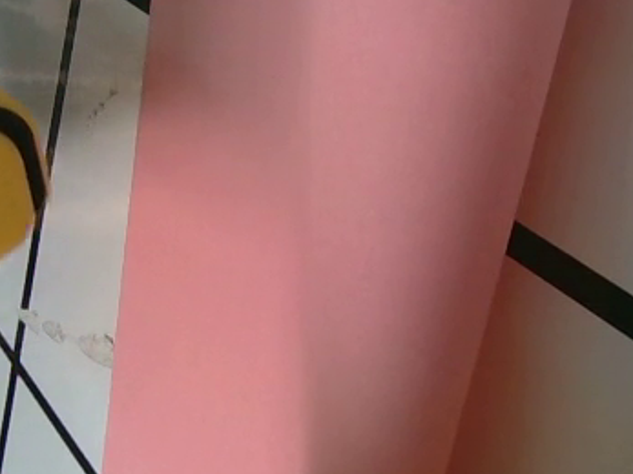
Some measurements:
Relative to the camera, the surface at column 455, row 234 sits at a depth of 72 mm.
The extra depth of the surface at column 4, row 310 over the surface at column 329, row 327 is 101 mm.
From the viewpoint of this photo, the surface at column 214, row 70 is 117 mm away.
